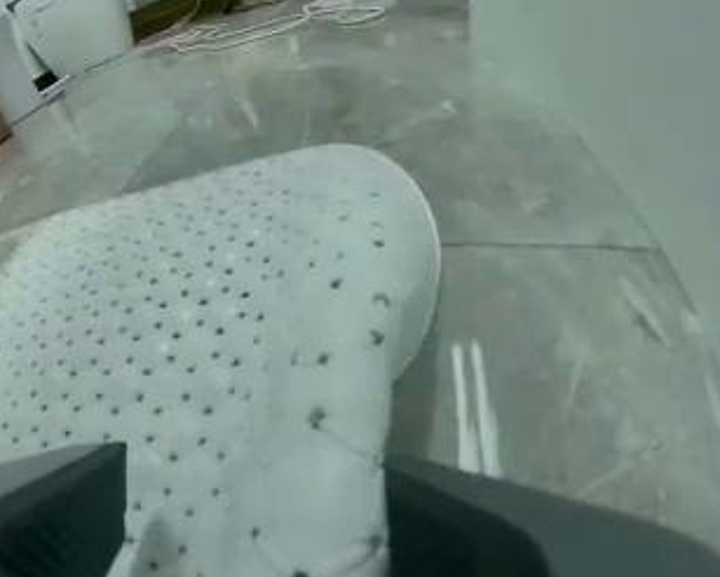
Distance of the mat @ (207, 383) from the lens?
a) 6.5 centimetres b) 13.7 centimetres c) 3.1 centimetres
b
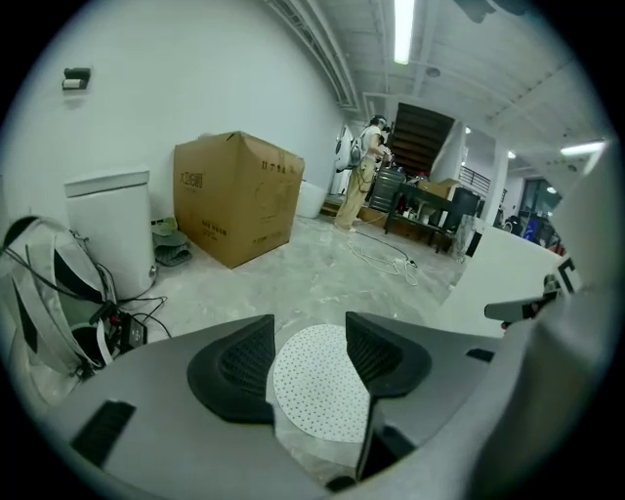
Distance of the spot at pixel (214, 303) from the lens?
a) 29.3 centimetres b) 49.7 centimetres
b
